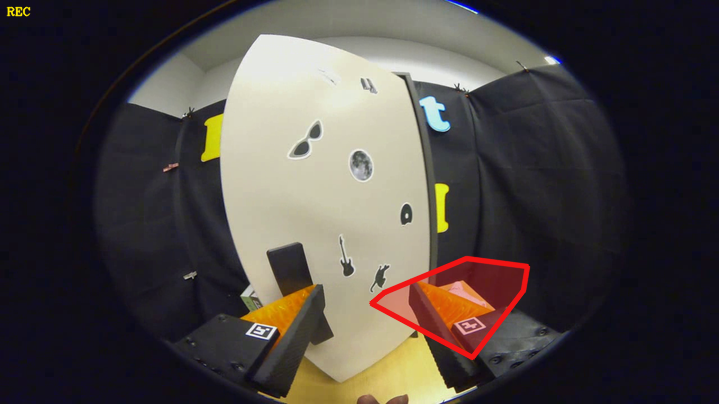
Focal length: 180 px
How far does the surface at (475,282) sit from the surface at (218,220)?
1.739 m
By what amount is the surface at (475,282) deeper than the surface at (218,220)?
0.363 m
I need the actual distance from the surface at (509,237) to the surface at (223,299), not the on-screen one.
1.784 m
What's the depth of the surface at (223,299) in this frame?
0.742 m
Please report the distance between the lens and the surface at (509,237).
0.836 m
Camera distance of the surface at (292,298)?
0.114 m
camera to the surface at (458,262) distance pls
1.125 m
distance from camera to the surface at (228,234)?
0.762 m
